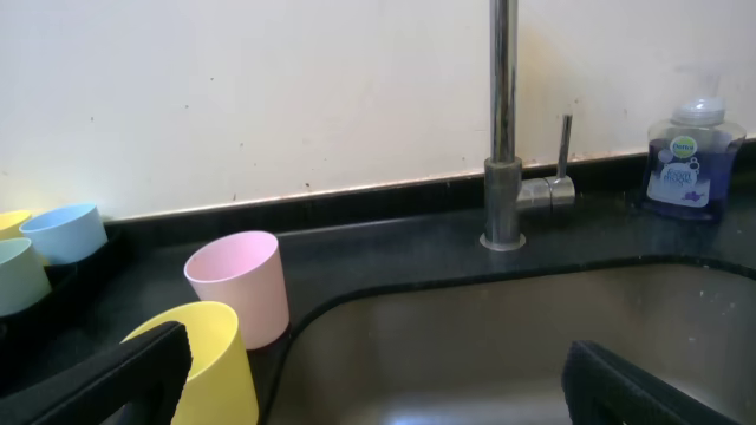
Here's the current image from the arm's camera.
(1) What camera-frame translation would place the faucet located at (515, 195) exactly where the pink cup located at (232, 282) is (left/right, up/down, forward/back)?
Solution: 10.0 in left, 2.9 in down, 3.8 in back.
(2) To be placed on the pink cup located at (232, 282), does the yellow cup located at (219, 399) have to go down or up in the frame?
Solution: Up.
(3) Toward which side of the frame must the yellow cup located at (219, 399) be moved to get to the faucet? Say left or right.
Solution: Right.
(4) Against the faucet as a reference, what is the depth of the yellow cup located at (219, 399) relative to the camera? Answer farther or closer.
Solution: Closer.
